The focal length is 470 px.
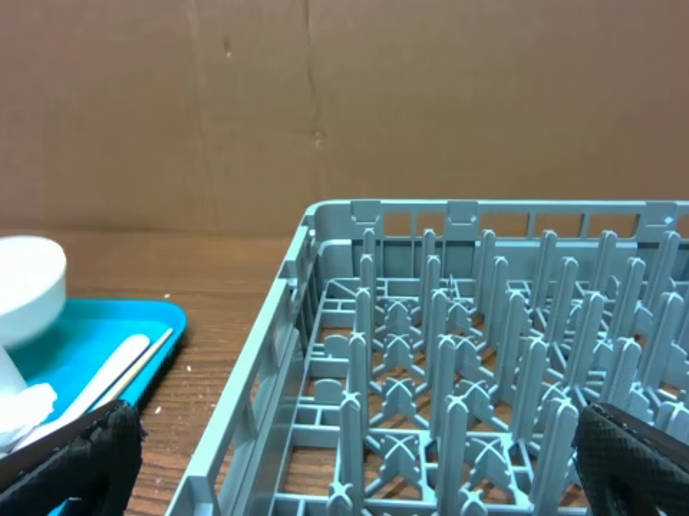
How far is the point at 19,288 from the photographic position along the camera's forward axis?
1.397 feet

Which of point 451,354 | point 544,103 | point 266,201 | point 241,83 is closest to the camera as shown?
point 451,354

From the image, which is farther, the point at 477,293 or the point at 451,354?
the point at 477,293

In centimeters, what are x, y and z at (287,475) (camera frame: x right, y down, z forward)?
(-3.5, 13.5, 29.1)

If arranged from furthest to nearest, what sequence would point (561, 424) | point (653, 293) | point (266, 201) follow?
point (266, 201), point (653, 293), point (561, 424)

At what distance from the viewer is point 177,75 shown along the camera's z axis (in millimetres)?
579

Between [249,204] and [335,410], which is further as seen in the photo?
[249,204]

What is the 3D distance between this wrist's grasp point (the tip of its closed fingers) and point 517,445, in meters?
0.242

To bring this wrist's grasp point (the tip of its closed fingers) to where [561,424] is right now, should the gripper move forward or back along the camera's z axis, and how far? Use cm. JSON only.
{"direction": "forward", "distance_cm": 9.7}

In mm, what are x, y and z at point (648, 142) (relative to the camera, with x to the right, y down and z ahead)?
(352, -134, 525)

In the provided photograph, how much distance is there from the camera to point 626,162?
1.766 feet

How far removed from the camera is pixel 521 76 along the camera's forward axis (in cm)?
51.6

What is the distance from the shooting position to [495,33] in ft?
1.645

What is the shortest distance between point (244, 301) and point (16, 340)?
199 millimetres

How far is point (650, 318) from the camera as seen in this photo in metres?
0.381

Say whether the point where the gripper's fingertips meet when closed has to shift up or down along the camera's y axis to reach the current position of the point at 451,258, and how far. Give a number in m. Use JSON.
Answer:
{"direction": "up", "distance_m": 0.034}

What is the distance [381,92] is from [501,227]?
0.695 ft

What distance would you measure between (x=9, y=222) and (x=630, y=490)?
86.4 cm

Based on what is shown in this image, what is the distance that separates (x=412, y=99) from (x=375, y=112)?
0.154ft

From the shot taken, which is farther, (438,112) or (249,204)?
(249,204)

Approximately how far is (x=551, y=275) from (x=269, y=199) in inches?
14.55

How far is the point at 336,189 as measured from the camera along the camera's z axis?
61.4cm

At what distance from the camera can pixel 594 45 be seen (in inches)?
19.30

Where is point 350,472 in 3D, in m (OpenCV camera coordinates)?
(0.003, 0.103, 0.223)

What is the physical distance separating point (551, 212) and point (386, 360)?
221mm

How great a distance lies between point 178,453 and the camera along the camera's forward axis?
1.048ft

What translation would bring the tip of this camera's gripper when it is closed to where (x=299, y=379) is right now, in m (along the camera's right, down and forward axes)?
(-0.035, 0.055, 0.250)
